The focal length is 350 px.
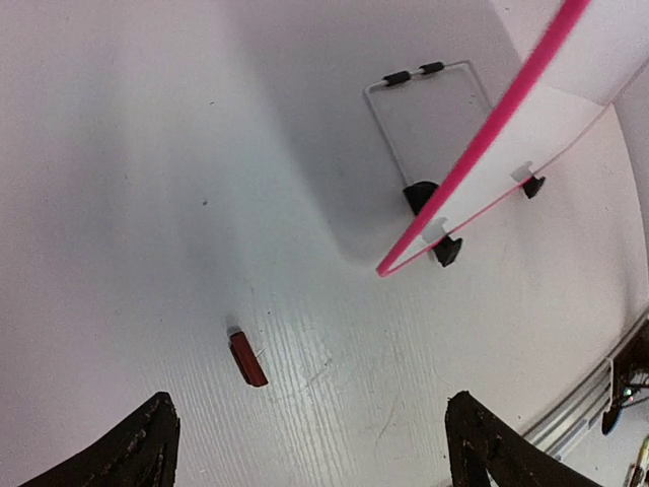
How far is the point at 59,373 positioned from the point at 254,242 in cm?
18.4

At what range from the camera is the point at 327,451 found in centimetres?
24.9

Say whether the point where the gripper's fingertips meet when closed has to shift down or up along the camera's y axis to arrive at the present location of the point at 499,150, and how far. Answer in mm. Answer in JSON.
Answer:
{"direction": "up", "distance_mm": 89}

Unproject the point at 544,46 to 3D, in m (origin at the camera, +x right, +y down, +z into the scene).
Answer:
(0.066, -0.055, 0.074)

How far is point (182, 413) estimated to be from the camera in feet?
0.718

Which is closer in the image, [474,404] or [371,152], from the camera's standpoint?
[474,404]

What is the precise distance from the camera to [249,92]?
0.258 metres

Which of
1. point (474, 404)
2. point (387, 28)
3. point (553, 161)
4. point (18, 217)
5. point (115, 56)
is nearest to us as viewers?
point (474, 404)

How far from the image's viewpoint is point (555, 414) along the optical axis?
0.335 metres

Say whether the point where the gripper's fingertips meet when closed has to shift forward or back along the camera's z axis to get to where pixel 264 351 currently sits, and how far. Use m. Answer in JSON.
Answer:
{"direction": "forward", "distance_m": 0.150}

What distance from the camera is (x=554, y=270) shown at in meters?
0.354

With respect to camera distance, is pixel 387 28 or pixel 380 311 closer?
pixel 380 311

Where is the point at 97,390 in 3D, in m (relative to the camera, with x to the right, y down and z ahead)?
(-0.161, 0.112, 0.203)

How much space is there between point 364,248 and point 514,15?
45.9 centimetres

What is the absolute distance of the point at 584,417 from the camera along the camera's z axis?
0.353 meters

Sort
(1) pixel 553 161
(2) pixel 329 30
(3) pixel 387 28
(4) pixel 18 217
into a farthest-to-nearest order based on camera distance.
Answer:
(1) pixel 553 161 → (3) pixel 387 28 → (2) pixel 329 30 → (4) pixel 18 217

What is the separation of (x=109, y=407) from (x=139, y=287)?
9.7cm

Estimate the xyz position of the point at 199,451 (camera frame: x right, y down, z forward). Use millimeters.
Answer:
(-33, 61, 81)

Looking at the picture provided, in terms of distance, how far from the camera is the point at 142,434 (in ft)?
0.216

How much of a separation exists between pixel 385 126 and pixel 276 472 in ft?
1.016

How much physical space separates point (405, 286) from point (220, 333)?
0.506 ft

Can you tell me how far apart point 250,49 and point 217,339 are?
0.236 meters

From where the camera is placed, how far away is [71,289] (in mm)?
205

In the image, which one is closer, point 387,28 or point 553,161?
point 387,28

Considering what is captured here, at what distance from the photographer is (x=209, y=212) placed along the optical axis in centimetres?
24.1

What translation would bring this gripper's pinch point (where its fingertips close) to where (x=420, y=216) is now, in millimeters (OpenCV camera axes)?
(52, -62, 73)

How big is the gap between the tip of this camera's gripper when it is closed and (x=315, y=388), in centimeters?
17.2
